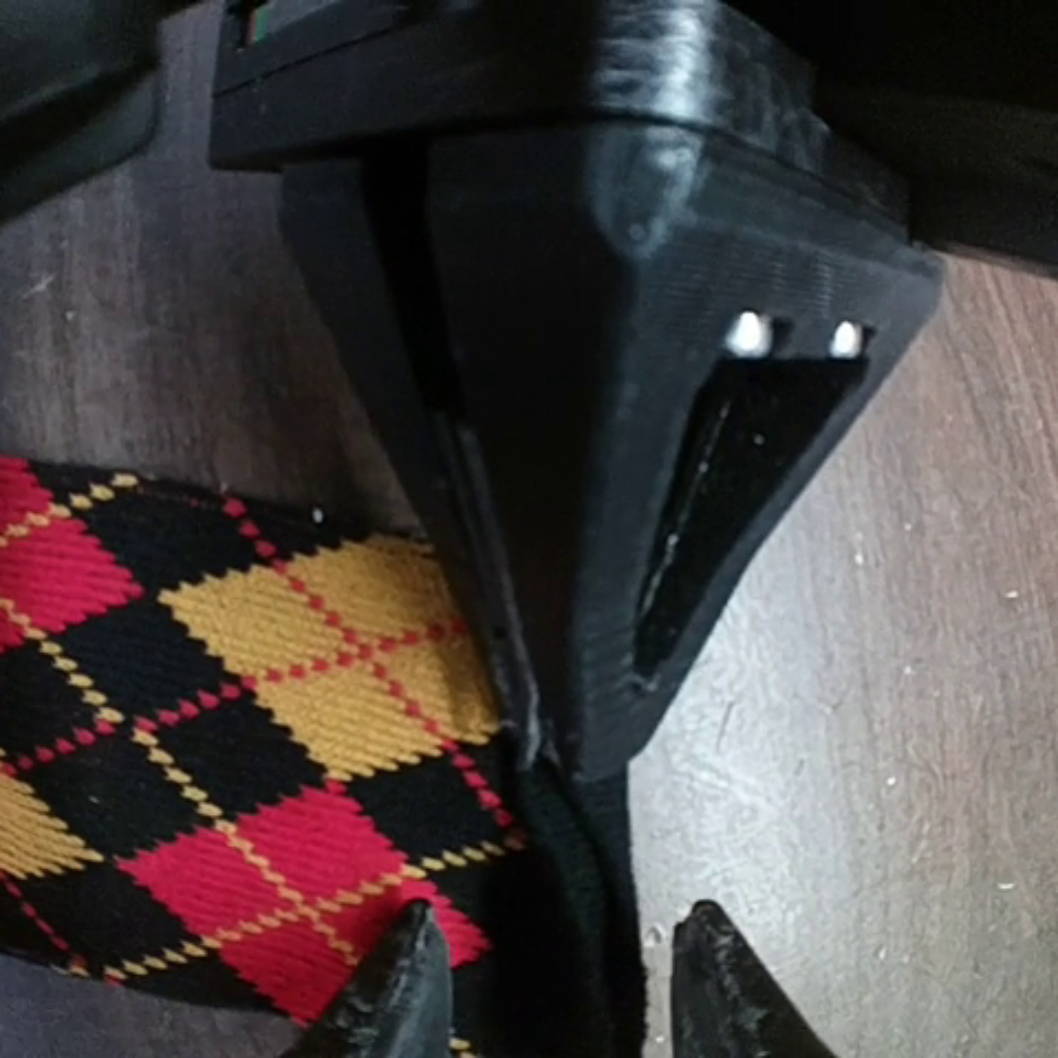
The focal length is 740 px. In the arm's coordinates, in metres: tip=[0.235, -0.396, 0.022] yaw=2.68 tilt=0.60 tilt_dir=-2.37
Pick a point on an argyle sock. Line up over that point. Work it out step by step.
Argyle sock: at (164, 737)
Spot straight below the gripper: (553, 925)
Gap right in the image ≈ -0.055 m
Gap up in the image ≈ 0.026 m
Image right, in the arm's axes = (cos(yaw), sin(yaw)) = (cos(2.68), sin(2.68)) = (-0.895, 0.445)
Image up, in the arm's axes = (-sin(yaw), cos(yaw)) = (-0.445, -0.895)
Move = gap right × image right + gap up × image up = -0.055 × (-0.895, 0.445) + 0.026 × (-0.445, -0.895) = (0.038, -0.048) m
Goal = tip + move = (0.235, -0.396) + (0.038, -0.048) = (0.273, -0.444) m
Length of the move = √(0.038² + (-0.048)²) = 0.061 m
Lined up to begin with (within 0.02 m)? 0.061 ≥ 0.02, so no
